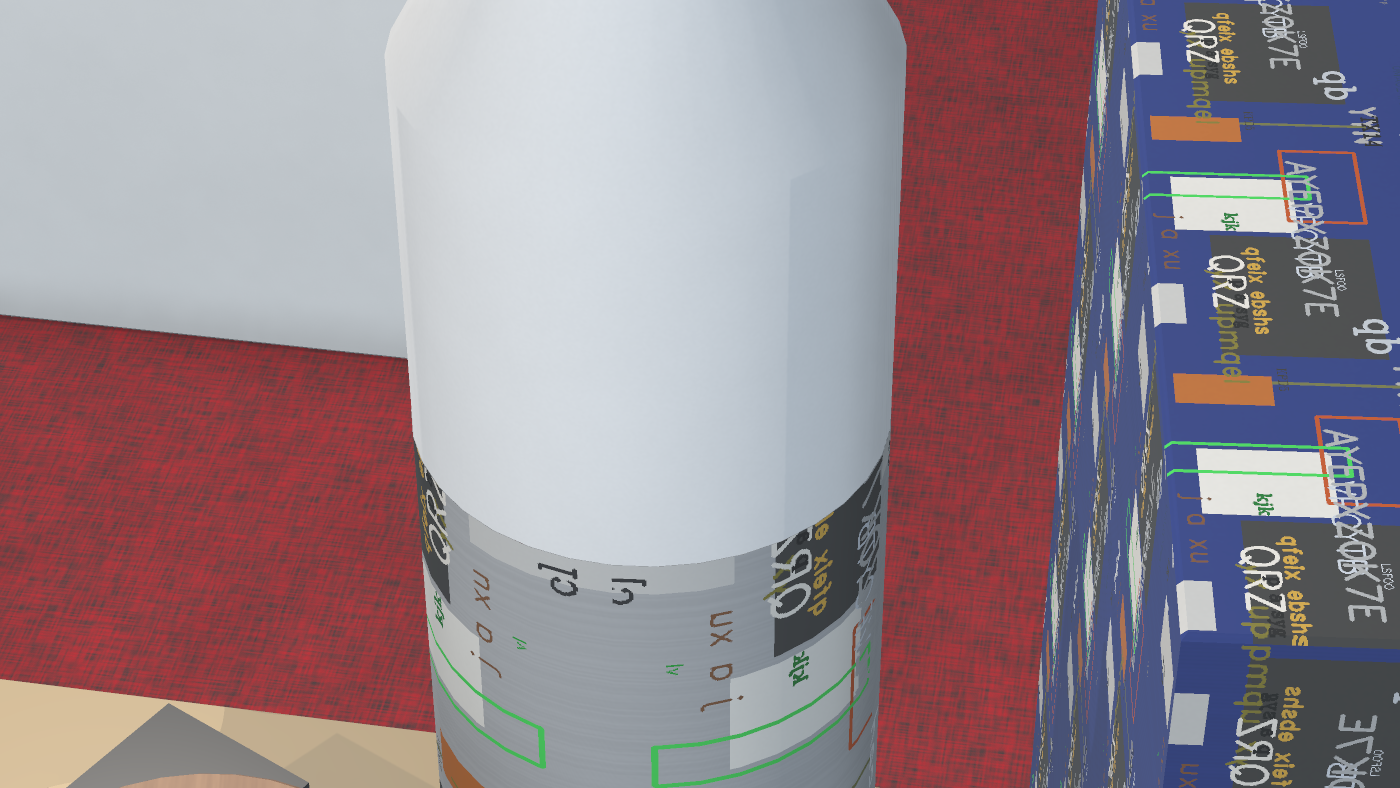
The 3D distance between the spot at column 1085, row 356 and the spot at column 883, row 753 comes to 1075mm.
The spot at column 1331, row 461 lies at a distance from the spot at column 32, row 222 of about 1497mm.
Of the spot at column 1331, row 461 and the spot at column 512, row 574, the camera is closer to the spot at column 1331, row 461.
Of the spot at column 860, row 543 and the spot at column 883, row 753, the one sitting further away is the spot at column 883, row 753.
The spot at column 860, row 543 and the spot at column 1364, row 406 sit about 192mm from each other.
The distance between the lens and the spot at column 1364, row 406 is 408mm.
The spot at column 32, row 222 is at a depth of 1824mm.
